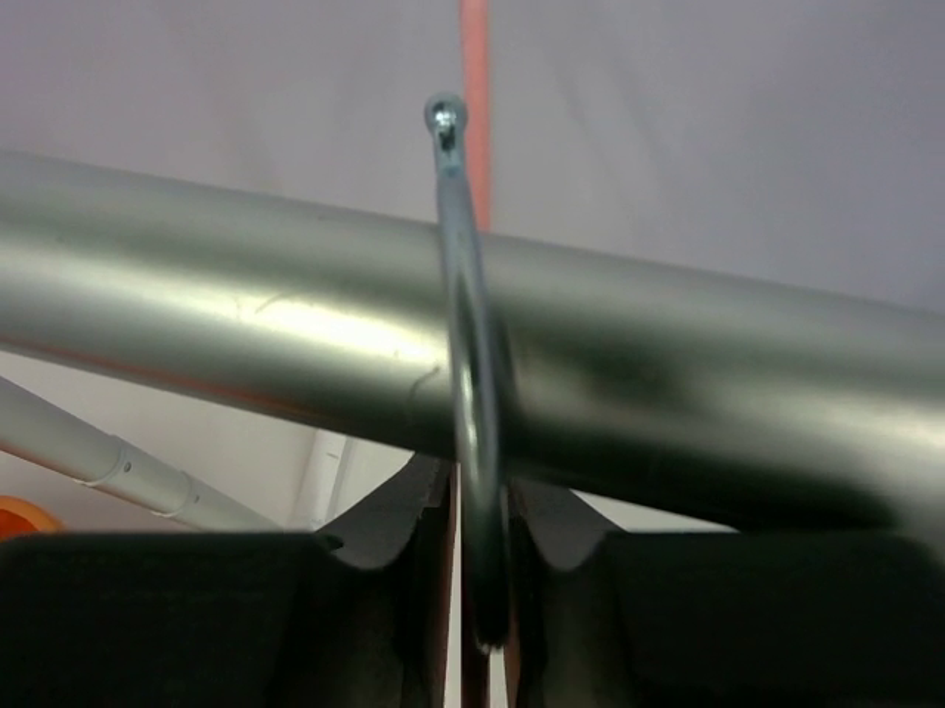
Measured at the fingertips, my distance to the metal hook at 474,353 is 62 mm.
